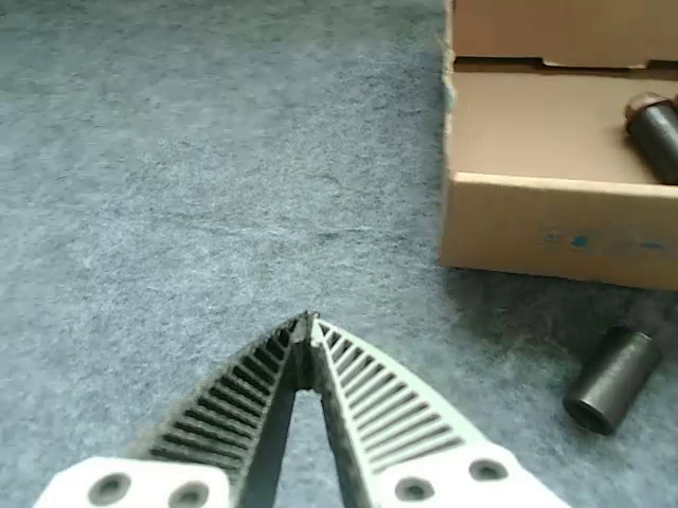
closer to viewer the surface at (641, 237) vs the surface at (40, 70) = the surface at (641, 237)
dist the surface at (216, 483) to the surface at (279, 163) = 19.3 centimetres
proximity winner the surface at (17, 97) vs the surface at (267, 484) = the surface at (267, 484)
distance between the surface at (40, 70) and the surface at (627, 177) = 34.7 centimetres
sensor-to-surface at (216, 483) distance = 7.2 centimetres
